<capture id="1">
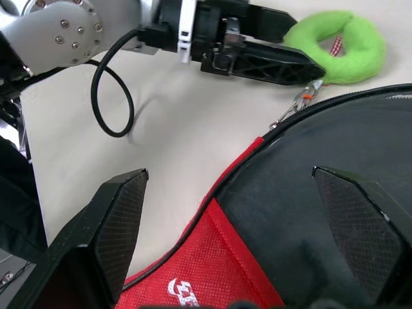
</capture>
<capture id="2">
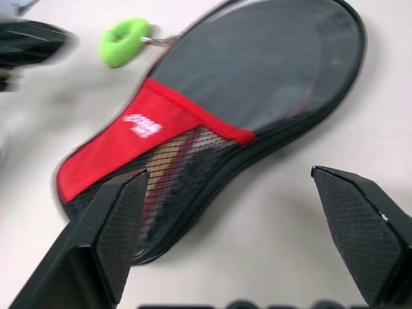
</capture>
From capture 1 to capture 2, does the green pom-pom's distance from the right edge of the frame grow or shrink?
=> grow
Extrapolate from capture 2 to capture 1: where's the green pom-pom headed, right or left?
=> right
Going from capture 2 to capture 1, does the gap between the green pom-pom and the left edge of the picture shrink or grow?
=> grow
